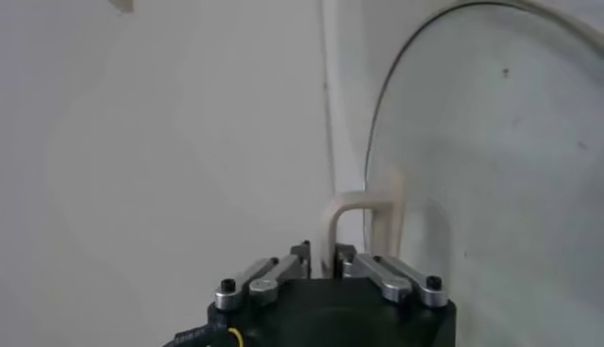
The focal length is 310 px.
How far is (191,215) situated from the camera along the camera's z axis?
0.56 meters

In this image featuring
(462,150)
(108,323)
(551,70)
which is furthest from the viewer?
(108,323)

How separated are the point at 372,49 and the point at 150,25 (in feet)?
1.22

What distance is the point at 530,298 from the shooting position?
0.463 ft

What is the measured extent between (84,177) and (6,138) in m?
0.12

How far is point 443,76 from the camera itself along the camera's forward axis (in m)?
0.19

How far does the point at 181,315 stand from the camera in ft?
2.01

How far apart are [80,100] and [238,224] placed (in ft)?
1.08

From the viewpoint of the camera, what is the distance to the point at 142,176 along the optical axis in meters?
0.54

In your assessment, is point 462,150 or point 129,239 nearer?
point 462,150

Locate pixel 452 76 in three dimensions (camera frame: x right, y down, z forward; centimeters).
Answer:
(8.5, -5.7, 17.7)

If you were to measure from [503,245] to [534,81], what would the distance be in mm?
79

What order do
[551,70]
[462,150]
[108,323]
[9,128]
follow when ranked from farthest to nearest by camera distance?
1. [108,323]
2. [9,128]
3. [462,150]
4. [551,70]

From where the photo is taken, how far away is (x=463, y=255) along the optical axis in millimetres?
189

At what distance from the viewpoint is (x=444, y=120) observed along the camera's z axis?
190 millimetres

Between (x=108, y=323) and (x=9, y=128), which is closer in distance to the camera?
(x=9, y=128)

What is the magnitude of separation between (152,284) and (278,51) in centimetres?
48.8

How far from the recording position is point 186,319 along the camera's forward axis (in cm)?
61.7

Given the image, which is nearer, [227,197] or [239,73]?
[239,73]

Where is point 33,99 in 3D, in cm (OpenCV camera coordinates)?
(-42.8, -12.1, 48.4)

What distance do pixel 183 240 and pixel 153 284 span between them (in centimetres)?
10.9

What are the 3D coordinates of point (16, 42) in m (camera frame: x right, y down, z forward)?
(-0.432, -0.200, 0.462)

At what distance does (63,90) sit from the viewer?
0.49 m
